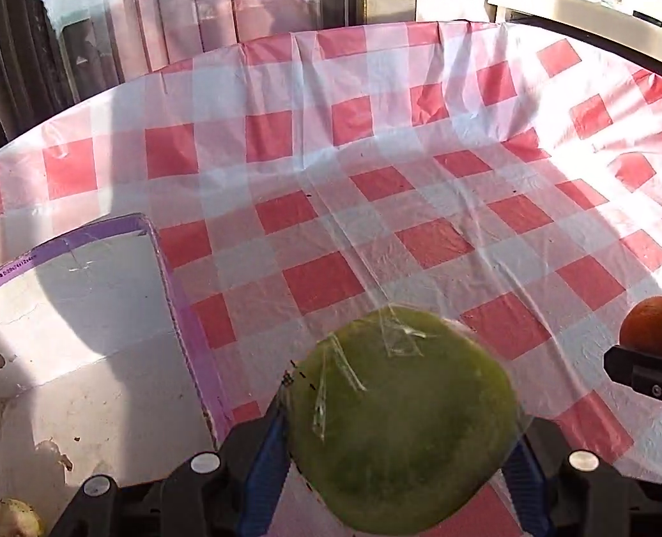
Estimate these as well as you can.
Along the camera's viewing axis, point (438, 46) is 44cm out.
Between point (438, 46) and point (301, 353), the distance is 41cm.
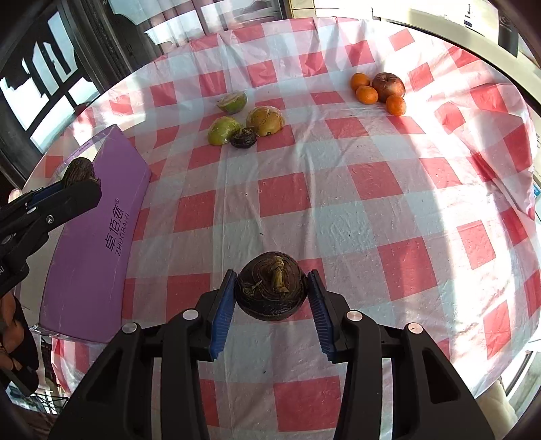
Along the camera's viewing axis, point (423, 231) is 18cm out.
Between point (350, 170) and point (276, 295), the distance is 20cm.
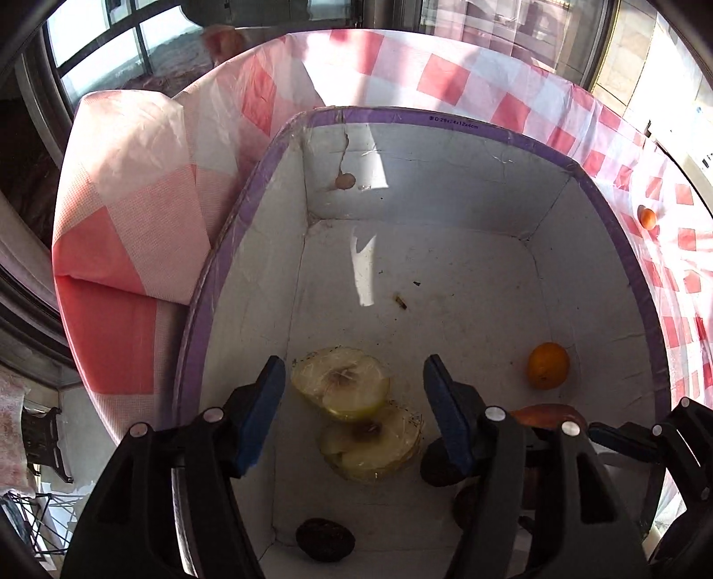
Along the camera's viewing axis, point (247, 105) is 15cm out.
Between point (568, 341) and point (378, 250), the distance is 20cm.
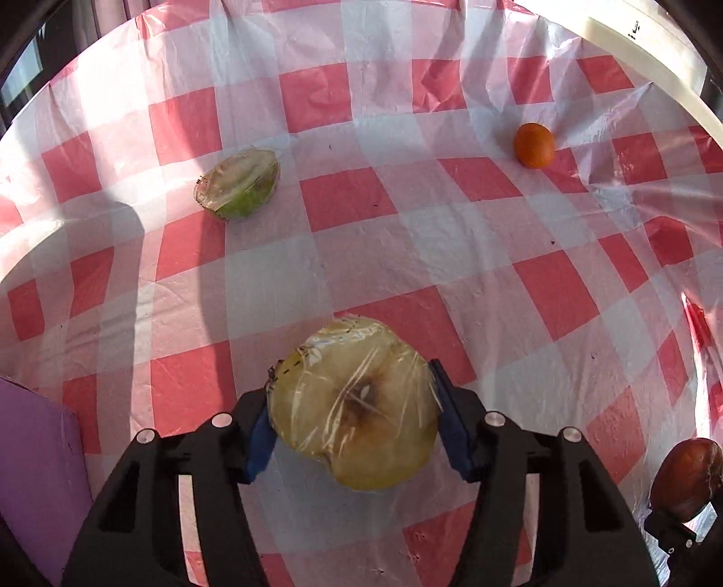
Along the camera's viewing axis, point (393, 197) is 18cm out.
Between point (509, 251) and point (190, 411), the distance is 21cm.
